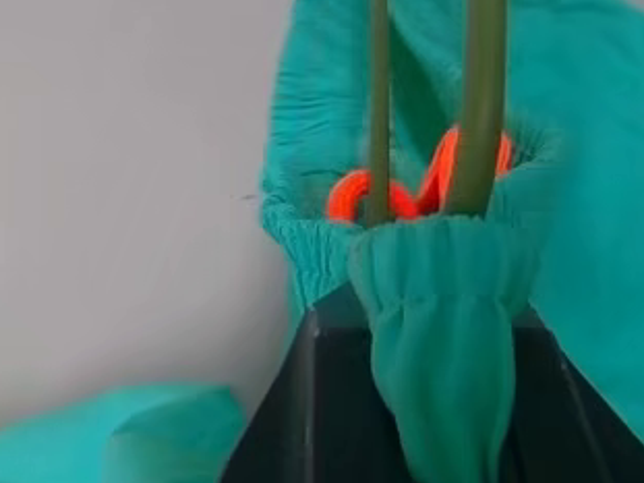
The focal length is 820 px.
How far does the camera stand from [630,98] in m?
0.245

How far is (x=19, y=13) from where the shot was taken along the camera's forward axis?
1.044 feet

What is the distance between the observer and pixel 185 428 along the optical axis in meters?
0.207

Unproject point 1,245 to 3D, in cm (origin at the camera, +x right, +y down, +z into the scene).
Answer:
(-11.1, 0.2, 28.3)

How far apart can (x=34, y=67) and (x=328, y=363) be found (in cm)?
27.4

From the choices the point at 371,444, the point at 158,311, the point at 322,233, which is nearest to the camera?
the point at 371,444

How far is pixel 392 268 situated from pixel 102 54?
261 millimetres

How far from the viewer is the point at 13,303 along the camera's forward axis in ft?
0.899

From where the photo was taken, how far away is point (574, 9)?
25.7 centimetres

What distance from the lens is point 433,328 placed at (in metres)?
0.065

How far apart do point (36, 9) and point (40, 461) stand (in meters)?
0.176

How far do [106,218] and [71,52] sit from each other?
0.072 m

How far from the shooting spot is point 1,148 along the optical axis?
298mm

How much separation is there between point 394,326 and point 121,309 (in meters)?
0.212

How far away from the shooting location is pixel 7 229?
28.5 cm

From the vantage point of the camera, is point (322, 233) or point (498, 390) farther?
point (322, 233)

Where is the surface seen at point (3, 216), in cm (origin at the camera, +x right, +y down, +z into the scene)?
(-11.2, -0.9, 28.8)

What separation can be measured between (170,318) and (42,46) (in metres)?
0.125

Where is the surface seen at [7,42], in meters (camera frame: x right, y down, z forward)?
(-0.121, -0.076, 0.315)

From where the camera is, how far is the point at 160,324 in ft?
0.850

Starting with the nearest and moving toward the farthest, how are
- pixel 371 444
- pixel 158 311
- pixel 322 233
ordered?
pixel 371 444
pixel 322 233
pixel 158 311

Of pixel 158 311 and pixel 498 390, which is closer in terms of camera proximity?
pixel 498 390
